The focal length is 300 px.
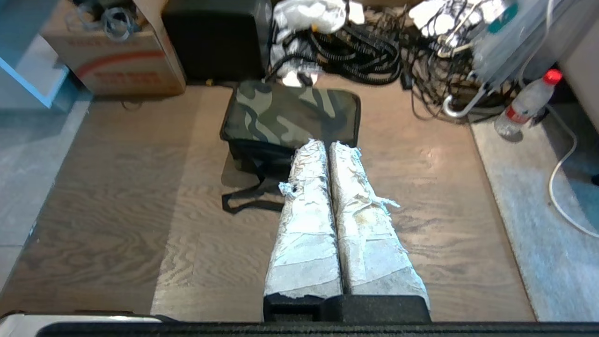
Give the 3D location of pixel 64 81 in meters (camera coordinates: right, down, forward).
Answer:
(-0.728, -0.276, 0.918)

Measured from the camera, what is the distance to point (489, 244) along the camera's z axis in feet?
2.370

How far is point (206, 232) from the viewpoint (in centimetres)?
74.9

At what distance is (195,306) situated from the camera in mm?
670

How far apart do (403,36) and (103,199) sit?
3.506 ft

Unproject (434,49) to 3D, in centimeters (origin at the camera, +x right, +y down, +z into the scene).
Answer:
(44.6, -41.0, 101.0)

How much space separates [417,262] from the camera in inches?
27.68

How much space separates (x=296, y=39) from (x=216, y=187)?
0.563 metres

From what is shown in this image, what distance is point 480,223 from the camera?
74.6 cm

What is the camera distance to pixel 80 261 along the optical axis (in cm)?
72.1

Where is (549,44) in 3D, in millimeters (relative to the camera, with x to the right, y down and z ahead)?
(595, -305, 719)

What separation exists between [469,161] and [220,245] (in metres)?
0.700

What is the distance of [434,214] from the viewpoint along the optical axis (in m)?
0.759

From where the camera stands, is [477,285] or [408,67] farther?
[408,67]

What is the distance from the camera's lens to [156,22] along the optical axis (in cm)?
78.2

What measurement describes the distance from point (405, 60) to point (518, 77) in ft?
1.109

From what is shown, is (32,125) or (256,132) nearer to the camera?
(256,132)

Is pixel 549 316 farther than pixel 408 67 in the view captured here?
No

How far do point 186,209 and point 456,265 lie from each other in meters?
0.672

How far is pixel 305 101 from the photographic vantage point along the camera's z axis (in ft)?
2.369

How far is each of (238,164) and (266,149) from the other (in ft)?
0.607
